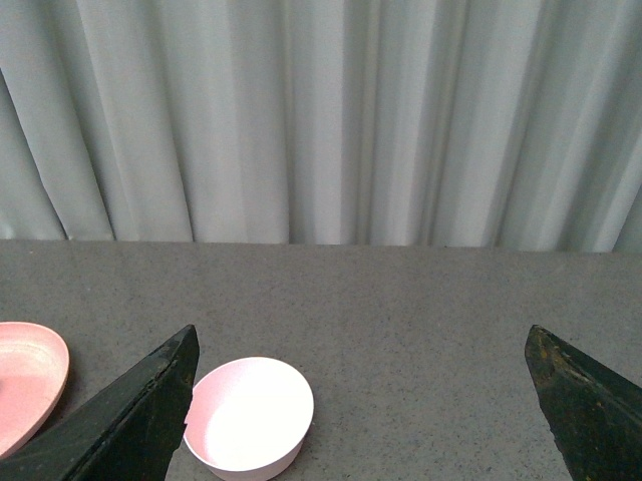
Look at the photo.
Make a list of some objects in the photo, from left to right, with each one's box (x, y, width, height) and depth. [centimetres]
- pink plate: [0, 322, 69, 137], 47.1 cm
- gray curtain: [0, 0, 642, 252], 61.5 cm
- pink bowl: [184, 357, 130, 124], 41.1 cm

